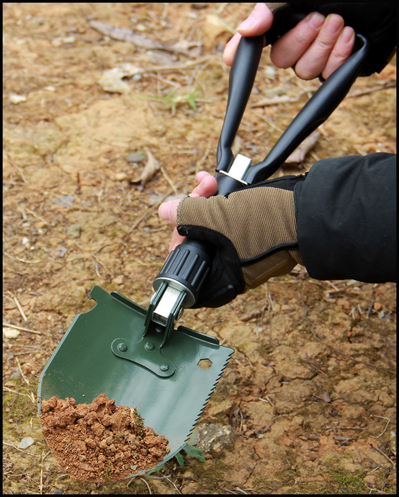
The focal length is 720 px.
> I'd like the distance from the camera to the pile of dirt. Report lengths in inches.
21.7 inches from the camera.
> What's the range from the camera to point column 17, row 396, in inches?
24.8 inches, roughly.
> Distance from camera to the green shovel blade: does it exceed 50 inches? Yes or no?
no
